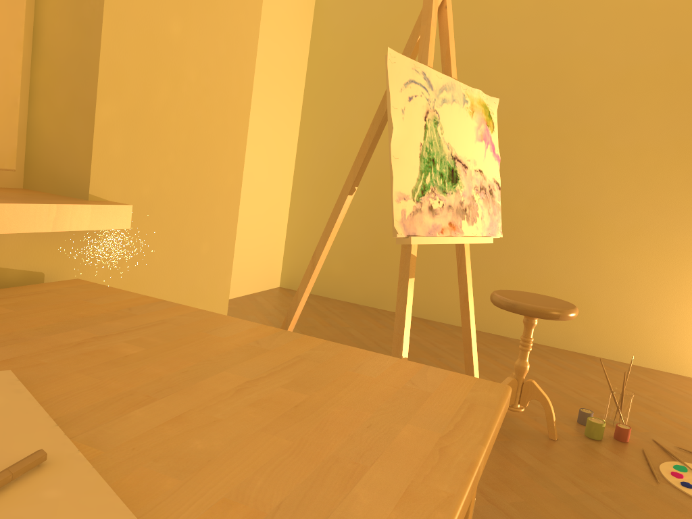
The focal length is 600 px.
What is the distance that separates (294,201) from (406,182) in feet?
7.93

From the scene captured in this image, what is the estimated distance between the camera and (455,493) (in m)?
0.43

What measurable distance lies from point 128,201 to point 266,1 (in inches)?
127

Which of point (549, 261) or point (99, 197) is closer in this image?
point (99, 197)

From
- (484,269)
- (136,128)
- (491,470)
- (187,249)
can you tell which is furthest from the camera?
(484,269)

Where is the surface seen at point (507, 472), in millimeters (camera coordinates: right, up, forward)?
(562, -743, 2089)

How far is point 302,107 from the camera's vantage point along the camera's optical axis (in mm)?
4597

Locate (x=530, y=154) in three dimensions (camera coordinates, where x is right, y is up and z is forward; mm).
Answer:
(1230, 702, 4003)

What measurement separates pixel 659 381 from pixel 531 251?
1104 mm

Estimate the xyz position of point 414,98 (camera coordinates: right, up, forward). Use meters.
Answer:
(0.28, 0.65, 2.43)

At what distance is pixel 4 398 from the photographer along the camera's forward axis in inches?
18.4

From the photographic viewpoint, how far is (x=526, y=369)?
247cm

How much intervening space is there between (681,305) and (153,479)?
4.01 m

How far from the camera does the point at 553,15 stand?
12.7 ft

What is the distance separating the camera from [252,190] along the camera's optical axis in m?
4.14

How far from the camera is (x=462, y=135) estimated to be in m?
2.77

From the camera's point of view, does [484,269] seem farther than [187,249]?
Yes

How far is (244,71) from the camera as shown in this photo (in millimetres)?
1323

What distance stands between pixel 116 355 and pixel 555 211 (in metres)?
3.75

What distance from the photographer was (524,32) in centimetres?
396

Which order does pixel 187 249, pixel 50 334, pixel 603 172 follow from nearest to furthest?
pixel 50 334 < pixel 187 249 < pixel 603 172

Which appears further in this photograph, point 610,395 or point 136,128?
point 610,395

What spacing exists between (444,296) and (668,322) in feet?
4.68
